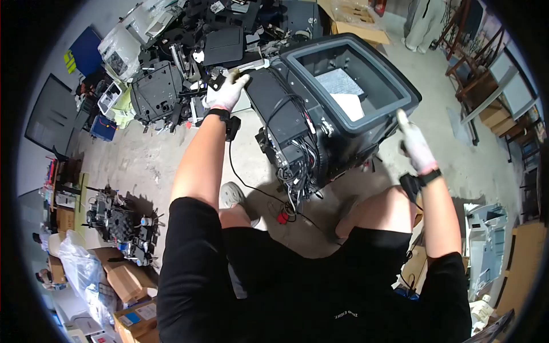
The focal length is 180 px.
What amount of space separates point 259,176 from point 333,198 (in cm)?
43.3

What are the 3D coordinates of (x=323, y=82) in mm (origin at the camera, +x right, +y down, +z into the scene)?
(154, -408, 615)

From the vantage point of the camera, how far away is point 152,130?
3.996 ft

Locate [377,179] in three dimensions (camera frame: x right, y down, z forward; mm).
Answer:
(543, -20, 927)

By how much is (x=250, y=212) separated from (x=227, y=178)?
257 mm

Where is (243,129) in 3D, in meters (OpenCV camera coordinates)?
(-0.263, -0.338, 1.063)

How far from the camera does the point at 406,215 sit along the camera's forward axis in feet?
1.355

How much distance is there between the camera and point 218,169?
34.6 centimetres

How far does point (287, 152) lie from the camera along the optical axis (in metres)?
0.440

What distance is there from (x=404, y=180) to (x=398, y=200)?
11.7 cm

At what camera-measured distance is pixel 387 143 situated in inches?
36.68

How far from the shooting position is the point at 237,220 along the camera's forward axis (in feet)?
1.643

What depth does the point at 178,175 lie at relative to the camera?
11.38 inches

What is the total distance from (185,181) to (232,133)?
8.24 inches

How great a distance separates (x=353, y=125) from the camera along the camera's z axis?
403 millimetres

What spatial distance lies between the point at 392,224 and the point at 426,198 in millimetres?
154

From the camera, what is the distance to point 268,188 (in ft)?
3.195
